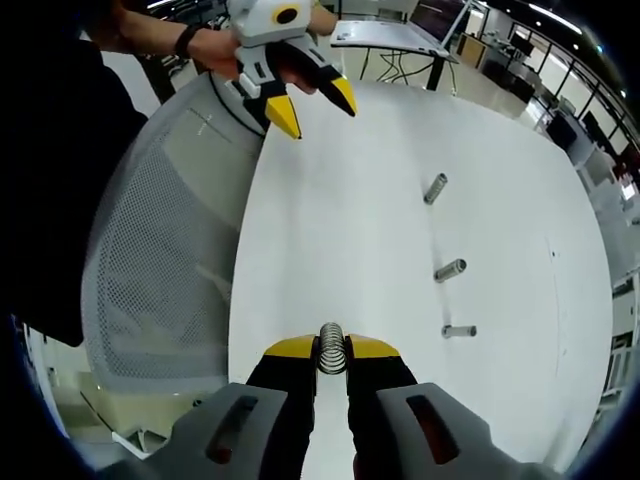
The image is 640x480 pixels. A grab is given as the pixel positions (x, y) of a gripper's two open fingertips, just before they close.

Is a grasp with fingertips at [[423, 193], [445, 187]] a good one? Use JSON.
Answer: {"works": true}

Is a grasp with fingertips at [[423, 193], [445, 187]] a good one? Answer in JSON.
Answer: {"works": true}

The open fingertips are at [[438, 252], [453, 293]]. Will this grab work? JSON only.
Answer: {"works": true}

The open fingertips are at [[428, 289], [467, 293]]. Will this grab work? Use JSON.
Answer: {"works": false, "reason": "slips"}

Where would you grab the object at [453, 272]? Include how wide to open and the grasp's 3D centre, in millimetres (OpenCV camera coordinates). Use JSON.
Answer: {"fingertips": [[432, 266], [464, 276]], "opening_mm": 47, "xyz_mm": [141, 32, 221]}

